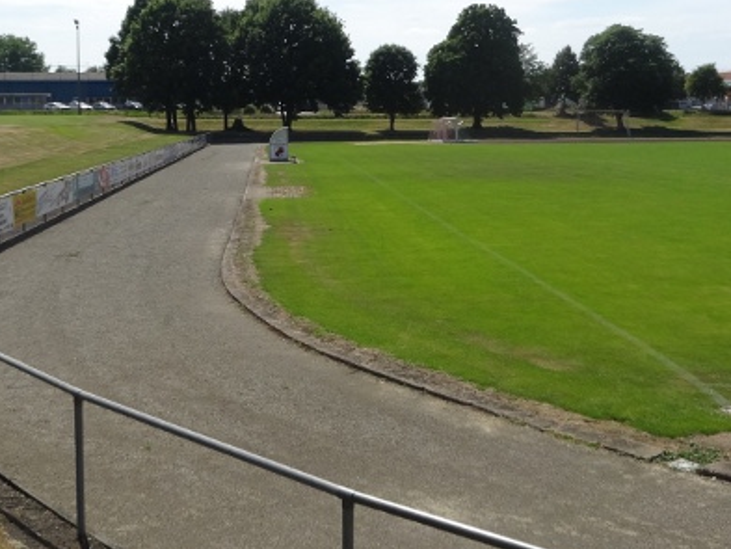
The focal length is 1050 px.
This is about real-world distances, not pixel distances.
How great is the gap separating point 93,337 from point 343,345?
3702 millimetres

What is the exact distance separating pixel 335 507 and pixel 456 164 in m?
54.6

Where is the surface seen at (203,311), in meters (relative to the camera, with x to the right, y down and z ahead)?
(-2.70, 0.61, 17.36)

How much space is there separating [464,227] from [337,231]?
3.62 m

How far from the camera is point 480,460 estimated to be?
10026 mm

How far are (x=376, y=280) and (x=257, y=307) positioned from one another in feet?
12.3

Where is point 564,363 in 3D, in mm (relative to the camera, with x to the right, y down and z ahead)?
(2576, 1152, 13821)

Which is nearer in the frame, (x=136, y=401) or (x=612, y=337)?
(x=136, y=401)

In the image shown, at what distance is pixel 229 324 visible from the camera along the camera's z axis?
16265mm

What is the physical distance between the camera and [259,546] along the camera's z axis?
7.62 metres

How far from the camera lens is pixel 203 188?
4342 centimetres

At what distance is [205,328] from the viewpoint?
1599 centimetres

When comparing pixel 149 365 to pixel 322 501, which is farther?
pixel 149 365

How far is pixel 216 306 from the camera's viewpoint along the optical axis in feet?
58.6

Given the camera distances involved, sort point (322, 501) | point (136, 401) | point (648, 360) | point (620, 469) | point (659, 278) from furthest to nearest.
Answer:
point (659, 278)
point (648, 360)
point (136, 401)
point (620, 469)
point (322, 501)

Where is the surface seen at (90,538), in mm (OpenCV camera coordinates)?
(-2043, 1953, 7757)

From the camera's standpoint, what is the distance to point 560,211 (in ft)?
111

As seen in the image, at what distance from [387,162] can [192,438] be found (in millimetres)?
57157

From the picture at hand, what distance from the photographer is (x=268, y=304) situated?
17.8 meters

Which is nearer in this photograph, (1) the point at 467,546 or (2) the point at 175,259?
(1) the point at 467,546

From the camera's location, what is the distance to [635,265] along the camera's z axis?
22.3 m

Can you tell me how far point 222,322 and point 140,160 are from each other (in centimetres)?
3391

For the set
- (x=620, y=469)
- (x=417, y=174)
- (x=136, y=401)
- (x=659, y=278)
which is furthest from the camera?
(x=417, y=174)
